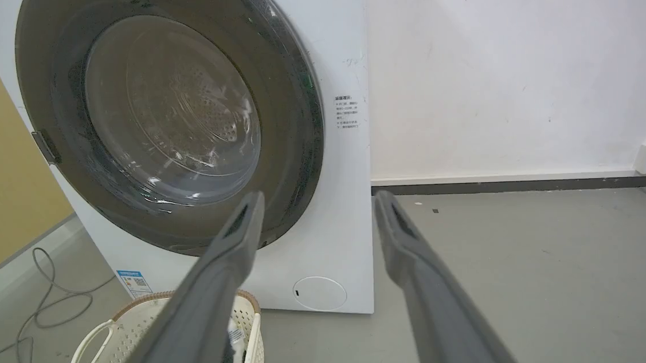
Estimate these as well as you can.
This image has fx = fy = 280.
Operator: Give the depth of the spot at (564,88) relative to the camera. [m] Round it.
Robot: 0.81 m.
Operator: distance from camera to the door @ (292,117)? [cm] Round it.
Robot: 37 cm.
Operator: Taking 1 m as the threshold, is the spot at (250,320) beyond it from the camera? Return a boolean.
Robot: False
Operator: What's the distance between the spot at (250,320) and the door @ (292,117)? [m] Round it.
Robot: 0.38 m.
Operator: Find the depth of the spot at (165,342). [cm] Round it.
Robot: 5 cm.
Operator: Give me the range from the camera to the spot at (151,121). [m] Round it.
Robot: 0.49 m.
